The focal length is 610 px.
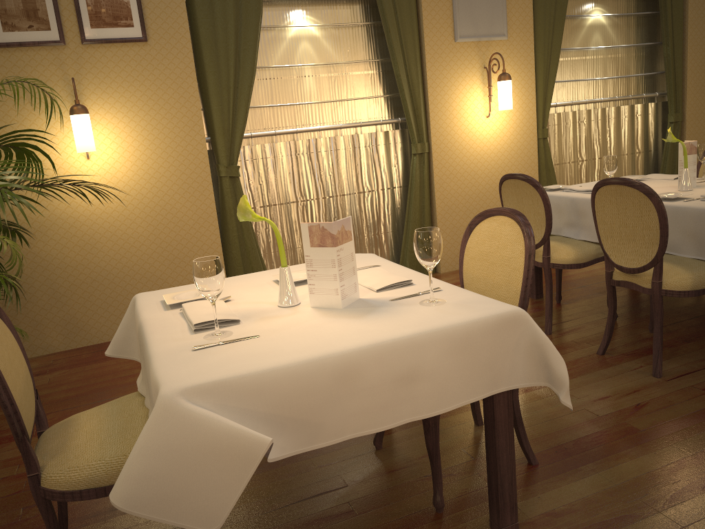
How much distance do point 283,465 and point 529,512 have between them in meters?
0.98

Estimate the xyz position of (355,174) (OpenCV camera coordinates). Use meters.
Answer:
(0.03, -0.75, 5.07)

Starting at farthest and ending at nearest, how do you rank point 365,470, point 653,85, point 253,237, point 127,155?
point 653,85 → point 253,237 → point 127,155 → point 365,470

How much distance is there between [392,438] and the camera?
260cm

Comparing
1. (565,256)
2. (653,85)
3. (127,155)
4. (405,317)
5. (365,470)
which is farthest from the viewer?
(653,85)

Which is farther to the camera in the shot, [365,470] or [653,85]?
[653,85]

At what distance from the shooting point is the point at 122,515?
88.4 inches

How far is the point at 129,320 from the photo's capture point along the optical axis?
238 cm

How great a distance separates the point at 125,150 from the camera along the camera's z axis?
4.19m

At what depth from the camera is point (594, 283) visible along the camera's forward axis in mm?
4551

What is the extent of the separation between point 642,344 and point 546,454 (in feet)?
4.32

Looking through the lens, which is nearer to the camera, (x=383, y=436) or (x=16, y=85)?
(x=383, y=436)

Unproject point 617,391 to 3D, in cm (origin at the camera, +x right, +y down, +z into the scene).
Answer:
(122, 59, 281)

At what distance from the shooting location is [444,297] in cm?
191

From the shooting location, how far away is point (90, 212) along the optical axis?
4166 mm

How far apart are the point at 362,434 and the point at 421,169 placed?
3779 millimetres

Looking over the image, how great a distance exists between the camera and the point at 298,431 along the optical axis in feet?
5.03

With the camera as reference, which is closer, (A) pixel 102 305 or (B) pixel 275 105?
(A) pixel 102 305

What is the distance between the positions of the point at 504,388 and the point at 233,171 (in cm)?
321

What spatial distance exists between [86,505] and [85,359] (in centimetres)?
186

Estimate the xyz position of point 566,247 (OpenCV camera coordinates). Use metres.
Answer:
(1.27, -0.10, 3.63)

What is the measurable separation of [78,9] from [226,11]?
3.15 ft

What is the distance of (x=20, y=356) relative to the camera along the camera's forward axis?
1.88 m
